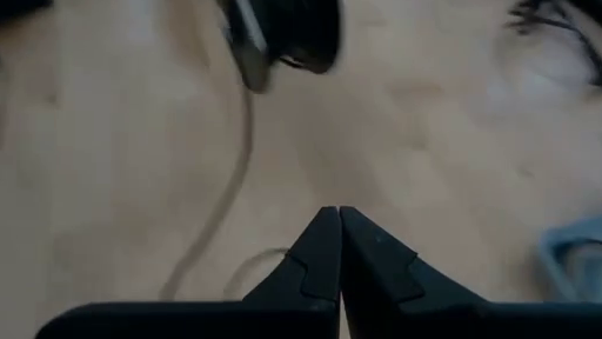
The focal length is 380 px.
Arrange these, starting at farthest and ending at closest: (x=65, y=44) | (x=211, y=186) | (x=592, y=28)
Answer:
1. (x=65, y=44)
2. (x=592, y=28)
3. (x=211, y=186)

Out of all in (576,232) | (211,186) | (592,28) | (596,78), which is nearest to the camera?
(576,232)

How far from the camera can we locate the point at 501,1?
363 millimetres

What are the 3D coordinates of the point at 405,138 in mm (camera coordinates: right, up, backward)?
(75, 22, -275)

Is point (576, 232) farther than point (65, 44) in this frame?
No

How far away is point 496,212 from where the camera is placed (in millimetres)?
238

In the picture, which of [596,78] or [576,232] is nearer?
[576,232]

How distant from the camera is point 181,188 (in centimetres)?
26.1

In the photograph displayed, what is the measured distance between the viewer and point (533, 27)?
334mm

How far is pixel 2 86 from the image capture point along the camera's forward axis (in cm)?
33.4

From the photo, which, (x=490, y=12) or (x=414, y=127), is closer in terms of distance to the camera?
(x=414, y=127)

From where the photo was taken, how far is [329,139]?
0.279 m

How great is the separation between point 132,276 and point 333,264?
19.5 centimetres

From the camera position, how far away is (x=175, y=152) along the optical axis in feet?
0.918

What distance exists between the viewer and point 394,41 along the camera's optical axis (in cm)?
33.8

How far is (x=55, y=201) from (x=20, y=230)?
0.026 metres

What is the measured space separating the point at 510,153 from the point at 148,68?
0.299m

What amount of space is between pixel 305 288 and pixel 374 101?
25.3 centimetres

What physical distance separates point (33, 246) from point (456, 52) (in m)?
0.348

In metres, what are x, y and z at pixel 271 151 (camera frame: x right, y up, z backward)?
(-0.021, 0.013, -0.276)

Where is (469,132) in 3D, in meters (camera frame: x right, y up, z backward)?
(0.122, 0.027, -0.275)

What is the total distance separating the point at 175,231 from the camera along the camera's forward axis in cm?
24.3

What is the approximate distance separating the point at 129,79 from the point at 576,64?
0.375 m
